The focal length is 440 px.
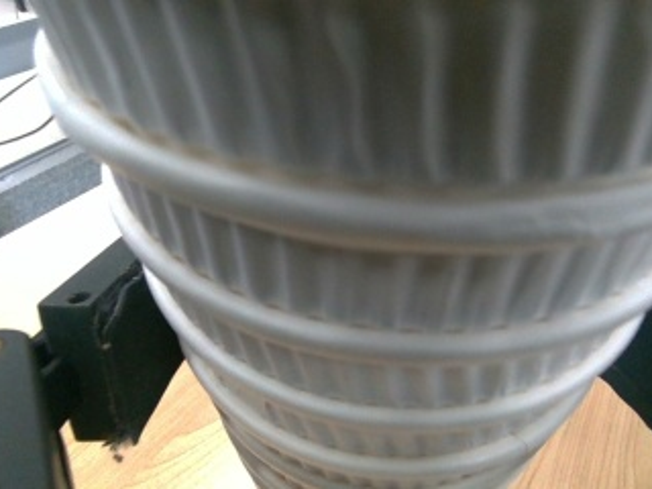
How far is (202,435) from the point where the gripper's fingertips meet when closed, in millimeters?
214

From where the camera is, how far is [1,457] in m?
0.049

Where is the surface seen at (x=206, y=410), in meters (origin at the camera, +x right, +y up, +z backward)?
(-0.074, -0.103, -0.279)

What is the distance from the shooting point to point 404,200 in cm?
3.4

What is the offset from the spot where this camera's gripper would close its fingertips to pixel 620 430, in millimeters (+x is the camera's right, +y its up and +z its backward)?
(161, -111, -144)

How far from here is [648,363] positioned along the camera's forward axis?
0.074 meters

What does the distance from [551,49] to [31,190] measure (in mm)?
1764

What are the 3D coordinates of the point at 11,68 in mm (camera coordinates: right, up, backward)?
(-1023, 576, -1497)

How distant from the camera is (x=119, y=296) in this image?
0.240ft

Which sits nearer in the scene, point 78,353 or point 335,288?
point 335,288

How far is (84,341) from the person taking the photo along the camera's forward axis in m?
0.069

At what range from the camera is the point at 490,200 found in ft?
0.109

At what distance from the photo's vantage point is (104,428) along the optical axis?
0.241ft

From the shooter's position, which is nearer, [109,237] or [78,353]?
[78,353]

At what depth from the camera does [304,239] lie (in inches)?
1.42

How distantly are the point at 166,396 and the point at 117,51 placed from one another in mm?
290

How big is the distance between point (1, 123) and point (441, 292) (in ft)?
7.278

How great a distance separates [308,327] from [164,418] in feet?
0.899

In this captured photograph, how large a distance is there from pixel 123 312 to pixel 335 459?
0.135 feet

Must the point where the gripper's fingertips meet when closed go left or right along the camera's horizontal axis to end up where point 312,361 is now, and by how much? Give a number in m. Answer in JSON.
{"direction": "left", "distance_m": 0.018}

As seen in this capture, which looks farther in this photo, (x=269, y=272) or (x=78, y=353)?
(x=78, y=353)

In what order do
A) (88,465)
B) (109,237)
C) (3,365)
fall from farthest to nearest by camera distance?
(109,237)
(88,465)
(3,365)

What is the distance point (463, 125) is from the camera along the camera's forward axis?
31mm

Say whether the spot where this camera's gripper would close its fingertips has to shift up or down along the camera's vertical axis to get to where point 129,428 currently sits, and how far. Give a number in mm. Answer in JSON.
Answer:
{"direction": "down", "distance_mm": 28}

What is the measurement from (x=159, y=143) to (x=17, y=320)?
14.59 inches

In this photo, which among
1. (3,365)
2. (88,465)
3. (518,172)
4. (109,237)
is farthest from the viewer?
(109,237)

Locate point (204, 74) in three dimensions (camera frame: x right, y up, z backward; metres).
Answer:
(-0.009, 0.012, -0.032)
